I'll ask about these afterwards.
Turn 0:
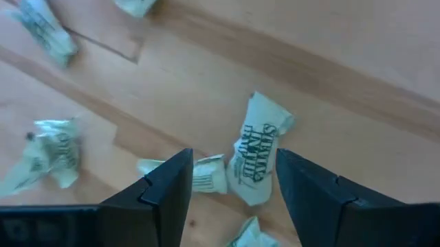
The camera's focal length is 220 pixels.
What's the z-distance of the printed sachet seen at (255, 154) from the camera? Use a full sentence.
The camera is separated from the printed sachet seen at (255, 154) by 11.5cm.

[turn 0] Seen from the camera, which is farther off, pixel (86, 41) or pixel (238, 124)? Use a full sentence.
When pixel (86, 41) and pixel (238, 124) are compared by camera distance, the farther is pixel (86, 41).

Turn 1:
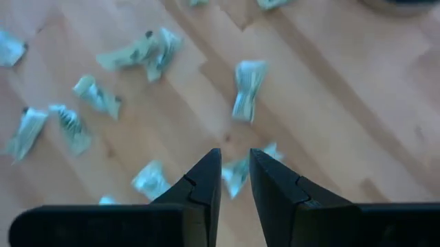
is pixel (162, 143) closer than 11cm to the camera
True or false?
False

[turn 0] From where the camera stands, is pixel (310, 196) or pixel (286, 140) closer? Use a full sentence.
Pixel (310, 196) and pixel (286, 140) differ in depth, and the closer of them is pixel (310, 196).

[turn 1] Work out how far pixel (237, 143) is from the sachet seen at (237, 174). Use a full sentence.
The segment joining pixel (237, 143) and the sachet seen at (237, 174) has a length of 2.9cm.

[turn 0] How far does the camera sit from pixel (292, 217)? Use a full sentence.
By my estimate, pixel (292, 217) is 9.2cm from the camera.

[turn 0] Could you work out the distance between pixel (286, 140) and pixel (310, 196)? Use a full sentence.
Between pixel (286, 140) and pixel (310, 196), the distance is 4.4cm.

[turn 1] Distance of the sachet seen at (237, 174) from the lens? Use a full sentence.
The camera is separated from the sachet seen at (237, 174) by 20.9cm.

